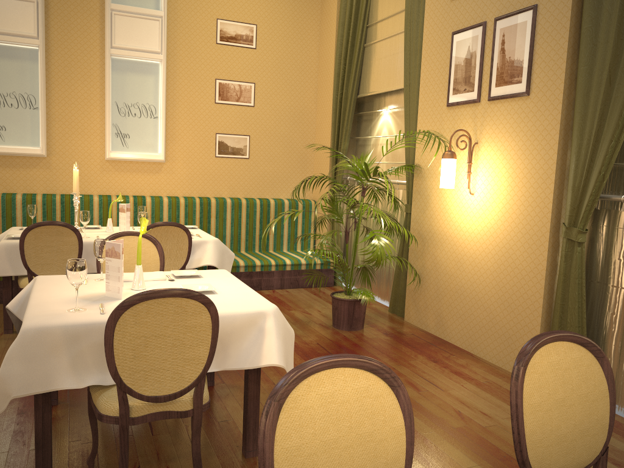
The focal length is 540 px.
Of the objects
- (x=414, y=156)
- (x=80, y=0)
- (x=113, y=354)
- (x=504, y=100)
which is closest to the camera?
(x=113, y=354)

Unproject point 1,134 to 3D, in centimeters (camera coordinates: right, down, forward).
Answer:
(-334, -106, 581)

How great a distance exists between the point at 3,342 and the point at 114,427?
1.81m

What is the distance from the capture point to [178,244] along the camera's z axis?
447 centimetres

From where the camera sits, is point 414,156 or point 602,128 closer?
point 602,128

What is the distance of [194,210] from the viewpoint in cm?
649

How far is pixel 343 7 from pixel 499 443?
17.2 feet

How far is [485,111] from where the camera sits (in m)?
4.22

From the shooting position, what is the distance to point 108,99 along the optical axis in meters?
6.05

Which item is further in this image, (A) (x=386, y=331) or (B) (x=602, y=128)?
(A) (x=386, y=331)

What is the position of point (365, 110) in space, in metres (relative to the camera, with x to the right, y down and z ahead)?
(0.64, -1.47, 6.42)

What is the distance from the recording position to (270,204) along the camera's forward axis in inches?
271

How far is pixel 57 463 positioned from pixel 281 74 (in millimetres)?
5418

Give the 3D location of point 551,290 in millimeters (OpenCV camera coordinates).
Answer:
(1660, 395, 3742)

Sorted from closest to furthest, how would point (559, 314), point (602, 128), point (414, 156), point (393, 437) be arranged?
point (393, 437), point (602, 128), point (559, 314), point (414, 156)

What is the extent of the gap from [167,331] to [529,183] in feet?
9.22

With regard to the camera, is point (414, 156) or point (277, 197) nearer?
point (414, 156)

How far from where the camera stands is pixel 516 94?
12.8 feet

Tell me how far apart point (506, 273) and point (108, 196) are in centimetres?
437

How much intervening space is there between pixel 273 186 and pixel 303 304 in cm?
196

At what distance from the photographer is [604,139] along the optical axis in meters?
3.31

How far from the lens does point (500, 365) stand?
4.09 m

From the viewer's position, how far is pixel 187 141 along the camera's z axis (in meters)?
6.54
